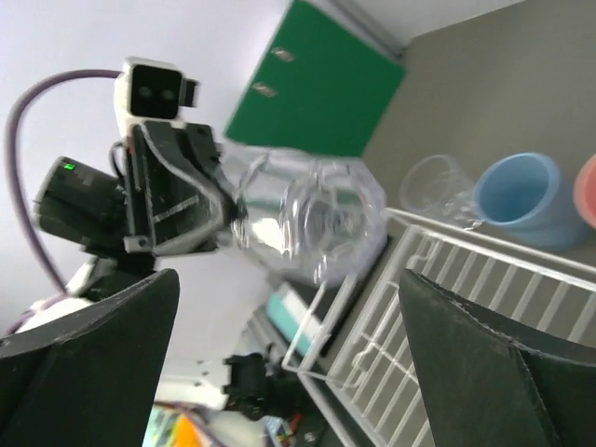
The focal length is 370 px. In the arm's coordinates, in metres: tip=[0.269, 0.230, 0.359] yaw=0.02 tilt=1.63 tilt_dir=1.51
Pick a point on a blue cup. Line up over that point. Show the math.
Blue cup: pixel (522, 195)
Where the gripper would land: right of the image
Offset right in the image ≈ 0.052 m, after correcting for the viewing angle (in raw pixels, the point is left of the landing spot)
Offset up in the image ≈ 0.214 m
Image right, in the arm's axes = (cos(yaw), sin(yaw)) = (cos(0.02), sin(0.02)) = (1.000, 0.020)
Image up, in the arm's axes = (-sin(yaw), cos(yaw)) = (-0.020, 1.000)
Move = offset right × image right + offset up × image up = 0.052 × (1.000, 0.020) + 0.214 × (-0.020, 1.000) = (0.048, 0.215) m
Target = tip + move = (0.269, 0.230) + (0.048, 0.215) = (0.317, 0.445) m
Length of the move = √(0.048² + 0.215²) = 0.220 m
Already lined up (within 0.02 m)? 0.220 ≥ 0.02, so no
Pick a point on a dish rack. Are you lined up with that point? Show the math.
Dish rack: pixel (545, 291)
Where the gripper would land: right of the image
Offset right in the image ≈ 0.011 m, after correcting for the viewing angle (in raw pixels, the point is left of the landing spot)
Offset up in the image ≈ 0.134 m
Image right, in the arm's axes = (cos(yaw), sin(yaw)) = (cos(0.02), sin(0.02)) = (1.000, 0.020)
Image up, in the arm's axes = (-sin(yaw), cos(yaw)) = (-0.020, 1.000)
Move = offset right × image right + offset up × image up = 0.011 × (1.000, 0.020) + 0.134 × (-0.020, 1.000) = (0.008, 0.134) m
Target = tip + move = (0.269, 0.230) + (0.008, 0.134) = (0.277, 0.364) m
Length of the move = √(0.008² + 0.134²) = 0.134 m
Lined up (within 0.02 m)? 0.134 ≥ 0.02, so no
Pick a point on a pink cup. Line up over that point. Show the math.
Pink cup: pixel (584, 190)
Where the gripper would land: right of the image
Offset right in the image ≈ 0.097 m, after correcting for the viewing angle (in raw pixels, the point is left of the landing spot)
Offset up in the image ≈ 0.127 m
Image right, in the arm's axes = (cos(yaw), sin(yaw)) = (cos(0.02), sin(0.02)) = (1.000, 0.020)
Image up, in the arm's axes = (-sin(yaw), cos(yaw)) = (-0.020, 1.000)
Move = offset right × image right + offset up × image up = 0.097 × (1.000, 0.020) + 0.127 × (-0.020, 1.000) = (0.094, 0.129) m
Target = tip + move = (0.269, 0.230) + (0.094, 0.129) = (0.363, 0.359) m
Length of the move = √(0.094² + 0.129²) = 0.160 m
Already lined up (within 0.02 m)? 0.160 ≥ 0.02, so no
